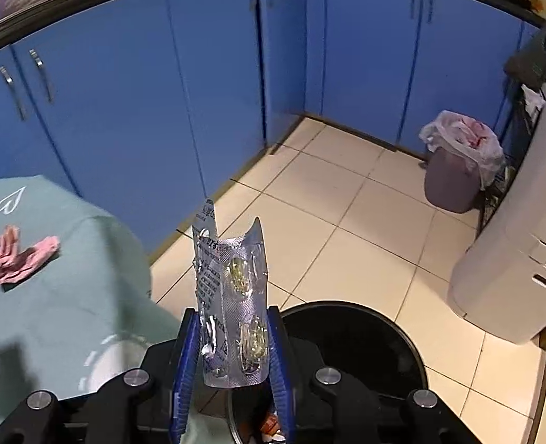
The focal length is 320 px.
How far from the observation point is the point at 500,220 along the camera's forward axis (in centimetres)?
67.4

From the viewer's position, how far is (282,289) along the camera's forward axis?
2.938 feet

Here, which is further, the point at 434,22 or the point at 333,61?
the point at 333,61

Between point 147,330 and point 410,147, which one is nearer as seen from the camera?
point 147,330

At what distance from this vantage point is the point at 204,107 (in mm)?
868

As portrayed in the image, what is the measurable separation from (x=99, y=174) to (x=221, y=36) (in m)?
0.508

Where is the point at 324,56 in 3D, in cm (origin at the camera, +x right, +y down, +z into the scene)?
(23.3, -68.8, 121.8)

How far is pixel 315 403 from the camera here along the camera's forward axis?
69 mm

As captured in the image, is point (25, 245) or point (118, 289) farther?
point (25, 245)

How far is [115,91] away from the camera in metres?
0.589

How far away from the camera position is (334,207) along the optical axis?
1113 mm

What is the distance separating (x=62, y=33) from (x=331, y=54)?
1.053 metres

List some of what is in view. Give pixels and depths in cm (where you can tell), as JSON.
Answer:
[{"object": "silver pill blister pack", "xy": [232, 298]}, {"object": "lined grey bin", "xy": [460, 172], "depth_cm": 97.0}, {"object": "black trash bin", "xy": [361, 346], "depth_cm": 40.5}, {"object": "pink wrapper", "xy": [22, 259], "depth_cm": 21.6}]

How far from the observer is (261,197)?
1141 millimetres

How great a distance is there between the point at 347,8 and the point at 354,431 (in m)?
1.312

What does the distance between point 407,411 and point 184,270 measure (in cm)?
92.6

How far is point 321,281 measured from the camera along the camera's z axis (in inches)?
35.95

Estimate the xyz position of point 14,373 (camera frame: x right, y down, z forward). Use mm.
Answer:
(-184, 110, 158)
